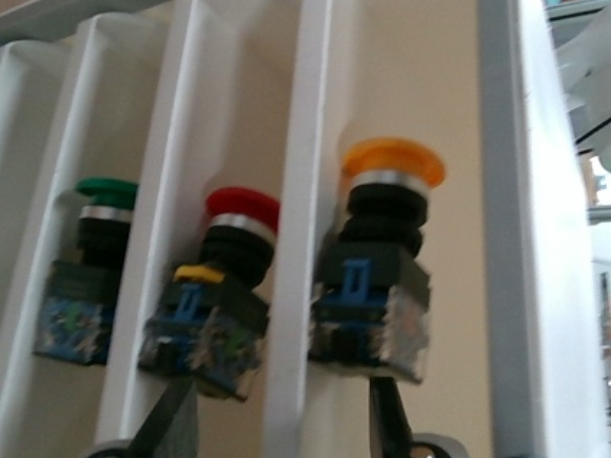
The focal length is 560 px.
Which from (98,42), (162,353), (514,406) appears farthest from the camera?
(98,42)

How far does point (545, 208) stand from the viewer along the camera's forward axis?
15.0cm

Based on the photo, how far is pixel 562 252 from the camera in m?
0.20

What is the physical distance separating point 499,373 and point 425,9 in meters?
0.16

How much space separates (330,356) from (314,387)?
0.035 ft

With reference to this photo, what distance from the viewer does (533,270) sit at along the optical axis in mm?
130

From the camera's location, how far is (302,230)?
0.572 feet

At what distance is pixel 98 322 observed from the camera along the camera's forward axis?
0.751 feet

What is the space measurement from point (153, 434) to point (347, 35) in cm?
15.3

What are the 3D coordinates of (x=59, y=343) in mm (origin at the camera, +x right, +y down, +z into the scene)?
(-101, 47, 235)

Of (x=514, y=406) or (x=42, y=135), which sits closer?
(x=514, y=406)

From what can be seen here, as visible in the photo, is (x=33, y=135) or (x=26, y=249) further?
(x=33, y=135)

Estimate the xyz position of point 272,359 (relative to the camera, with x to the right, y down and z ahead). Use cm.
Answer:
(-1.0, 3.7, 16.5)

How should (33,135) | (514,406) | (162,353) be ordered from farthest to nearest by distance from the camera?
(33,135) > (162,353) > (514,406)

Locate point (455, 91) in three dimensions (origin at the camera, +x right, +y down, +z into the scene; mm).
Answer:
(64, -59, 234)

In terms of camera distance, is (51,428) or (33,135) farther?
(33,135)

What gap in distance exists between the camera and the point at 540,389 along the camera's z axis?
12.3 cm

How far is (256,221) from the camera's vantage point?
0.721ft

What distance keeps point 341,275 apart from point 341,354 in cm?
2.4

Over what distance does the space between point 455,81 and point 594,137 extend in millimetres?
501

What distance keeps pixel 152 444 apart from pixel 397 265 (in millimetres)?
86

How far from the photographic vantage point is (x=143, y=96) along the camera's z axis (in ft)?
0.94

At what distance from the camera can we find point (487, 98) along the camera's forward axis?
0.480 ft
